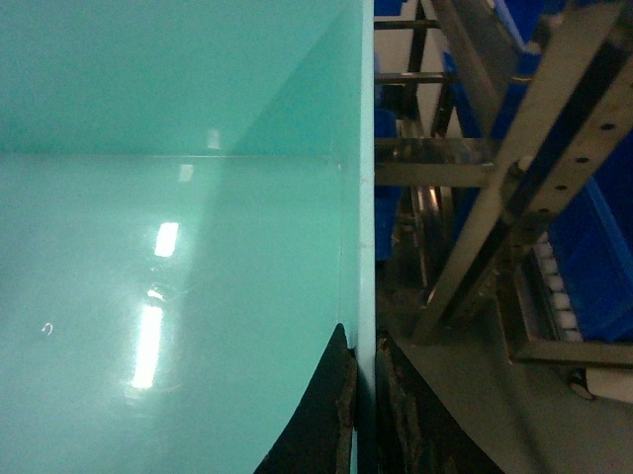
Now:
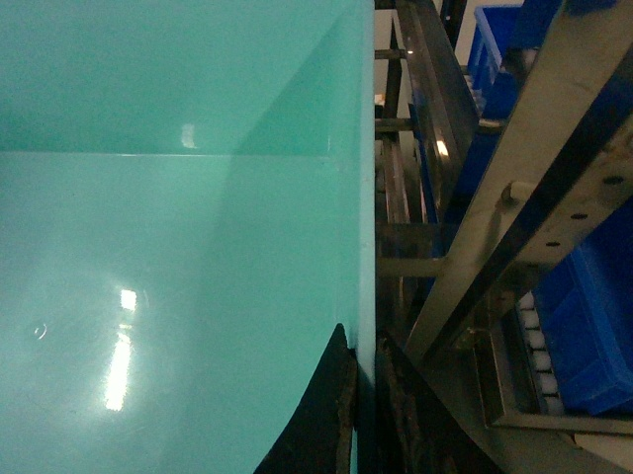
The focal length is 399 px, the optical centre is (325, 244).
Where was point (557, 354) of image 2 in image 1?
[575, 293]
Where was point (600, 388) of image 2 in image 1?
[617, 311]
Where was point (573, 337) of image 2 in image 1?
[591, 270]
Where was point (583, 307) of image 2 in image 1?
[601, 238]
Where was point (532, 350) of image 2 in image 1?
[552, 291]
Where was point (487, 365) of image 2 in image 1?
[510, 305]
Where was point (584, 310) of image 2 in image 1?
[602, 240]
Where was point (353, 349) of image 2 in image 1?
on the gripper
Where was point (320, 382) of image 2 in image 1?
on the gripper
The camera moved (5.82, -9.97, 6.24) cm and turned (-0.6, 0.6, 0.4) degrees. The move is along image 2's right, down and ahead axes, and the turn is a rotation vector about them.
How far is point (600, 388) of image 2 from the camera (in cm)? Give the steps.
Match in image 1: (617, 311)
Lens distortion: small
Corrected for the turn = (617, 311) rotated by (0.6, -0.6, -0.4) degrees = (611, 304)
Disparity in y = 304 − 388 = -84 px
Pixels from centre = 304 − 244 = 60 px
Depth = (focal length × move down − pixels from centre × move ahead) ÷ disparity = (399 × (-9.97) − 60 × 6.24) ÷ (-84) = (-3978.03 − 374.4) ÷ (-84) = -4352.43 ÷ (-84) = 51.8 cm
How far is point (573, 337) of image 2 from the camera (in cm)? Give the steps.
Match in image 1: (591, 270)
Lens distortion: small
Corrected for the turn = (591, 270) rotated by (0.6, -0.6, -0.4) degrees = (585, 264)
Disparity in y = 264 − 337 = -73 px
Pixels from centre = 264 − 244 = 20 px
Depth = (focal length × move down − pixels from centre × move ahead) ÷ disparity = (399 × (-9.97) − 20 × 6.24) ÷ (-73) = (-3978.03 − 124.8) ÷ (-73) = -4102.83 ÷ (-73) = 56.2 cm
